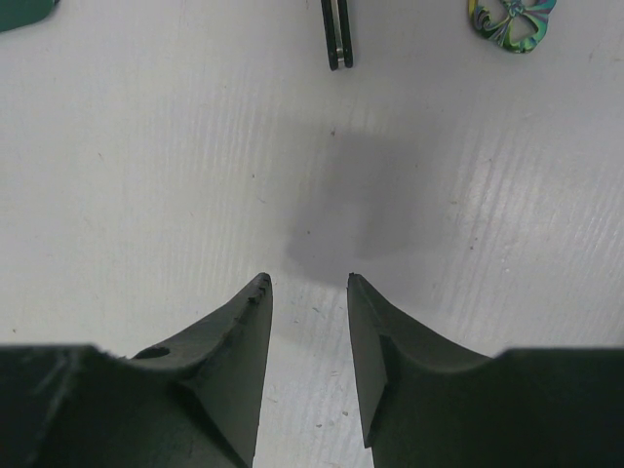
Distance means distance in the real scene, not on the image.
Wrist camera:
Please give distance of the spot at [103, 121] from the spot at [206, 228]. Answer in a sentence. As the crow flies, the spot at [103, 121] to the spot at [206, 228] is 6.7 cm.
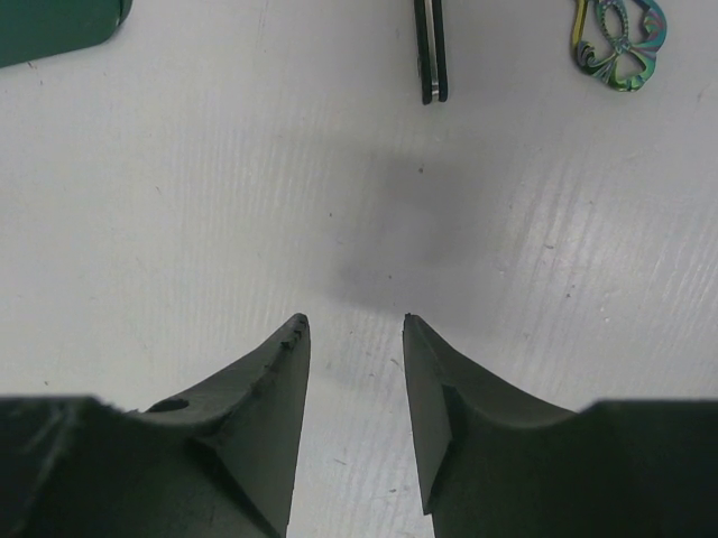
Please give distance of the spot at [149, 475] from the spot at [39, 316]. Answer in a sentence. As the crow flies, the spot at [149, 475] to the spot at [39, 316] is 22.7 cm.
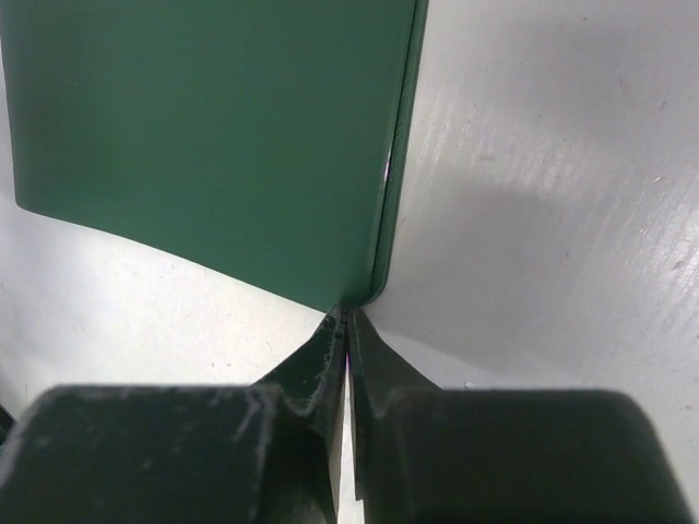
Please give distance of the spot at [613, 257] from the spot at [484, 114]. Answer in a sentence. As the crow flies, the spot at [613, 257] to the spot at [484, 114] is 5.1 cm.
